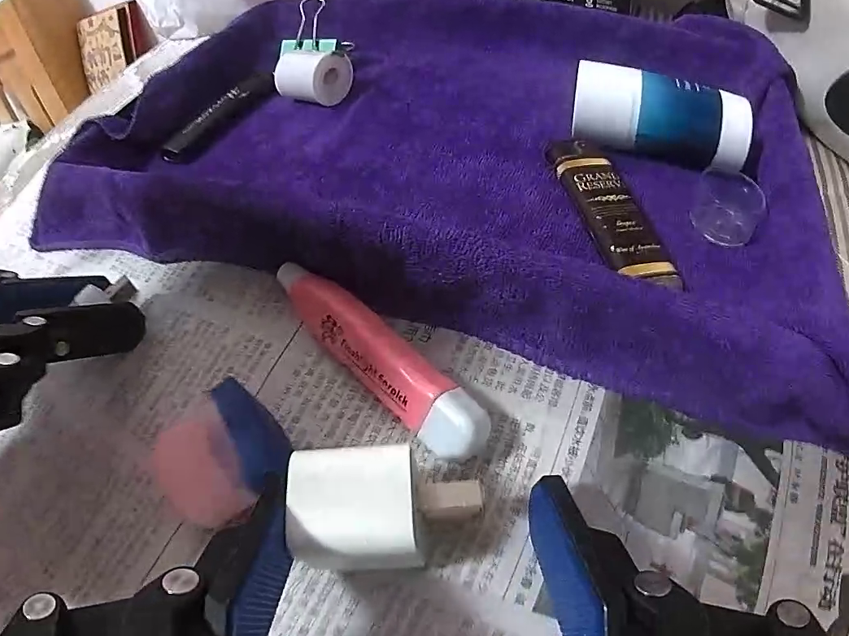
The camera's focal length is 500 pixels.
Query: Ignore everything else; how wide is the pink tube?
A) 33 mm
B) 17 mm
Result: B
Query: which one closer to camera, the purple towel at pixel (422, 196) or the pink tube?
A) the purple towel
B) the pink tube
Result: B
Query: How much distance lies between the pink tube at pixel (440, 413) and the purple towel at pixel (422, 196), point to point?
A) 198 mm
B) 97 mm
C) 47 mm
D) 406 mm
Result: B
